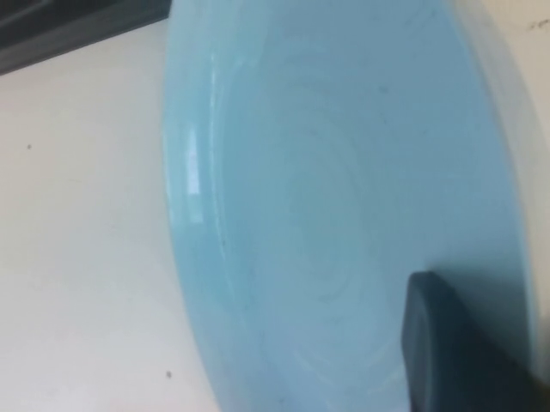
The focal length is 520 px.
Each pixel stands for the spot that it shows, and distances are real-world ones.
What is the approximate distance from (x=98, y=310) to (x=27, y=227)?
0.278 ft

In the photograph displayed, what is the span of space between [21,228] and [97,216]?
76 millimetres

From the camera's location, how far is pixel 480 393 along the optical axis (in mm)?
69

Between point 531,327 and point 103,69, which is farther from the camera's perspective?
point 103,69

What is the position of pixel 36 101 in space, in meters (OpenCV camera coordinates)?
(-0.148, -0.071, 0.335)

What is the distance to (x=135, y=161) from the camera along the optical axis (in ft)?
0.93

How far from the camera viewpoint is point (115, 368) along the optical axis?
289 mm

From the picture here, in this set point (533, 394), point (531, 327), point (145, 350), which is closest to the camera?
point (533, 394)

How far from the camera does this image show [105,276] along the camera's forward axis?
0.30 metres

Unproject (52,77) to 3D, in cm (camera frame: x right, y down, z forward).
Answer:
(-13.4, -8.4, 32.6)

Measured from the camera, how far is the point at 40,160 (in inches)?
13.09

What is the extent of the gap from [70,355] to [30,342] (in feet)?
0.13

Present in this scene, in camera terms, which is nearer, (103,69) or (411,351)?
(411,351)

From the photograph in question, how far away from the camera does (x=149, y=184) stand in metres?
0.28

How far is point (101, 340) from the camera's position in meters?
0.30

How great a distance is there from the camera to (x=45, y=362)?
0.33 m

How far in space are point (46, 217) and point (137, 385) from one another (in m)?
0.12

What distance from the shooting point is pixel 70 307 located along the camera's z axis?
31.4cm

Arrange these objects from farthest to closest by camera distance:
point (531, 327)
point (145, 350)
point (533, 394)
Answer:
point (145, 350) > point (531, 327) > point (533, 394)

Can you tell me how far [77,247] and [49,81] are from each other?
10.7 centimetres

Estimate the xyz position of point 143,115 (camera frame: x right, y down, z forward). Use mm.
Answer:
(-67, -52, 281)

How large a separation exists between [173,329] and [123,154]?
10.0 centimetres

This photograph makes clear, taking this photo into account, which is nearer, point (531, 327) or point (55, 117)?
point (531, 327)
